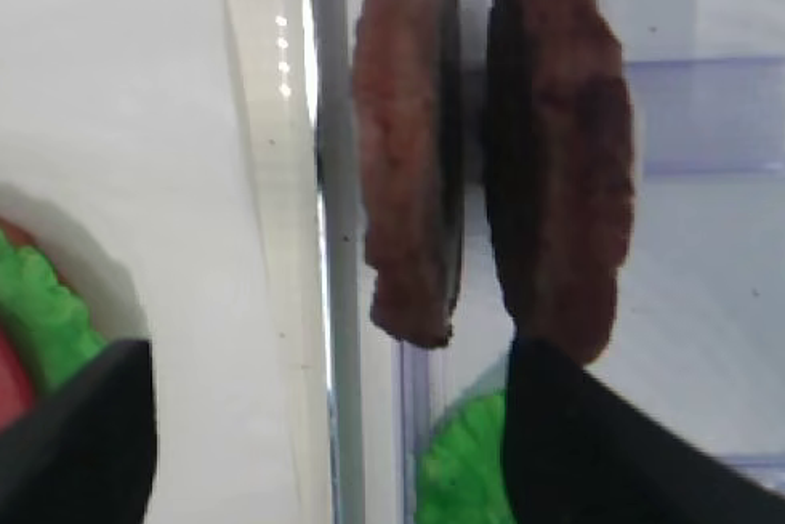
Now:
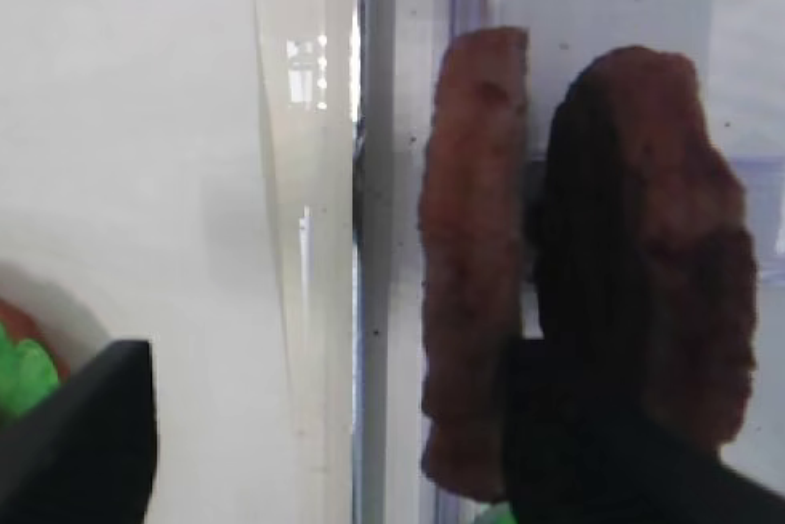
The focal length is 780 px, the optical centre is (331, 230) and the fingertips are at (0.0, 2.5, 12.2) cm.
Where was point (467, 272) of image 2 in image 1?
[390, 126]
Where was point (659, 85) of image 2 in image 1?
out of view
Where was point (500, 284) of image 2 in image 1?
[420, 137]
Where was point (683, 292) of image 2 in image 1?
[569, 132]
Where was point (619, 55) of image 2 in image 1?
out of view
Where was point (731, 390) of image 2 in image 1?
[615, 215]
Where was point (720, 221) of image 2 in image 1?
[597, 70]
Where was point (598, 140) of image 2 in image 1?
[511, 24]
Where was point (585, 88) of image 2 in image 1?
out of view
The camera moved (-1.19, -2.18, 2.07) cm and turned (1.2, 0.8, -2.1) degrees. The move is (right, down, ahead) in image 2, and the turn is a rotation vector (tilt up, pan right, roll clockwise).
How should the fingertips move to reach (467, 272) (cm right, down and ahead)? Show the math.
In image 1: (390, 126)
Lens distortion: small
Without the rotation = (390, 126) rotated by (-1.2, -0.8, 2.1) degrees = (382, 145)
Disparity in y = 145 − 272 = -127 px
Pixels from centre = 145 − 230 = -85 px
Depth = (focal length × move down − pixels from centre × move ahead) ÷ disparity = (780 × (-2.18) − (-85) × 2.07) ÷ (-127) = (-1700.4 − (-175.95)) ÷ (-127) = -1524.45 ÷ (-127) = 12.0 cm
Right of the camera = (x − centre x) × depth ÷ focal length = (467 − 331) × 12.0 ÷ 780 = 2.1 cm
Down from the camera = (y − centre y) × depth ÷ focal length = (272 − 230) × 12.0 ÷ 780 = 0.6 cm
From the fingertips = (right, down, depth) − fingertips = (2.1, 0.6, 12.0) − (0.0, 2.5, 12.2) = (2.1, -1.9, -0.2) cm
Is that point where the fingertips would close? no
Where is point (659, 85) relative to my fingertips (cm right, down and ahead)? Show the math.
In image 1: out of view, so can't triangulate
Depth by eye ≈ 13.4 cm
Right of the camera = (x − centre x) × depth ÷ focal length = (659 − 331) × 13.4 ÷ 780 = 5.6 cm
Down from the camera = (y − centre y) × depth ÷ focal length = (85 − 230) × 13.4 ÷ 780 = -2.5 cm
From the fingertips = (right, down, depth) − fingertips = (5.6, -2.5, 13.4) − (0.0, 2.5, 12.2) = (5.6, -5.0, 1.2) cm
Is that point where the fingertips would close? no
